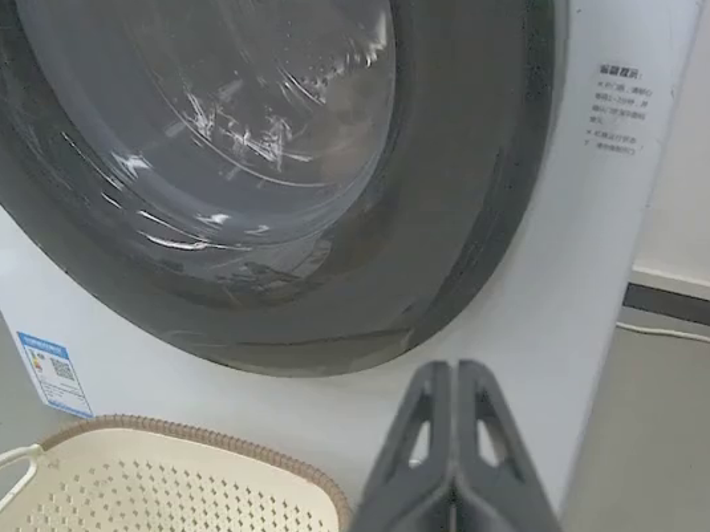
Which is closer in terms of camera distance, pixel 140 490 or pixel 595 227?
pixel 595 227

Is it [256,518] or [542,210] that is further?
[256,518]

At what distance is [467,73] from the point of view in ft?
1.08

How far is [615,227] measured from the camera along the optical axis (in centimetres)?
38.0

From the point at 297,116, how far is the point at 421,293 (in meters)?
0.17

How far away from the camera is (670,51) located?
325 mm

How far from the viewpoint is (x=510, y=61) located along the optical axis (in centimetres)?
31.4

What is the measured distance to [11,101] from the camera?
1.755 feet

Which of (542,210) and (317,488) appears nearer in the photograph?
(542,210)

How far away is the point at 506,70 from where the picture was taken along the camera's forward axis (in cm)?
31.6

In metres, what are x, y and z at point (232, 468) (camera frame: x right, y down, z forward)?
(-0.110, 0.183, 0.584)

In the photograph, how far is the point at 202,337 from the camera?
526 mm

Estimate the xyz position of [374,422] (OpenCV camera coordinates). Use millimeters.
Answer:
(17, 137, 560)

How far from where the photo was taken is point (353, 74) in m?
0.46

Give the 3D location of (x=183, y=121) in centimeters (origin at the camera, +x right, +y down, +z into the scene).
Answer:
(-13.4, -11.3, 55.0)

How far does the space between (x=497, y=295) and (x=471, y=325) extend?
3.5 cm

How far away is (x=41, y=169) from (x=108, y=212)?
0.199ft

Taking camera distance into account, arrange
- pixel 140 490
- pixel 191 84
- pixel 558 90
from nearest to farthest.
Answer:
1. pixel 558 90
2. pixel 191 84
3. pixel 140 490

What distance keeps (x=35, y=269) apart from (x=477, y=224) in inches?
18.91

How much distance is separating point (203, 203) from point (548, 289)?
29.4 centimetres

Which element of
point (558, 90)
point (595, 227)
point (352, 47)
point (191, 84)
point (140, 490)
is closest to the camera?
point (558, 90)

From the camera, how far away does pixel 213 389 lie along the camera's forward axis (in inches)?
25.04

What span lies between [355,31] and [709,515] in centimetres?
62.4
